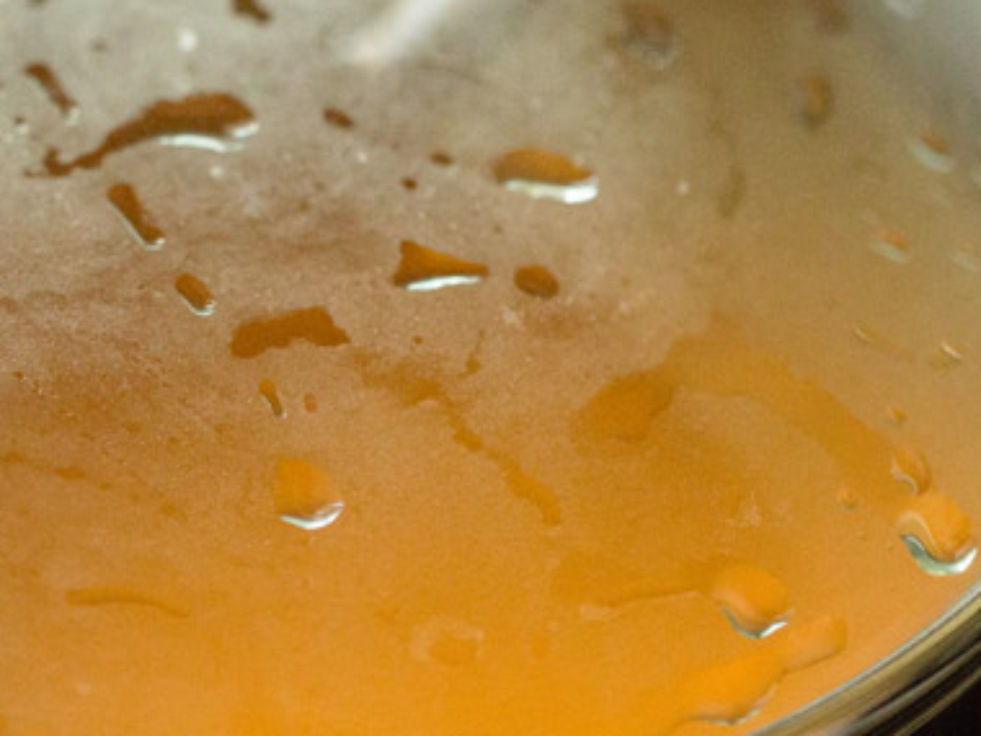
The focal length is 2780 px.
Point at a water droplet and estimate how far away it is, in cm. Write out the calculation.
Position in the image: (171, 130)
Opposite edges: (42, 161), (249, 109)
Apparent size = sqrt((249 - 42)**2 + (161 - 109)**2) = 213 px
True size ~ 1.6 cm
Distance from the camera = focal length * true size / apparent size = 2780 * 1.6 / 213 = 20.9 cm
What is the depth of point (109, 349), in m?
0.19
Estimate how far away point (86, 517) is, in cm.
18.5
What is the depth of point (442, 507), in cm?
18.6
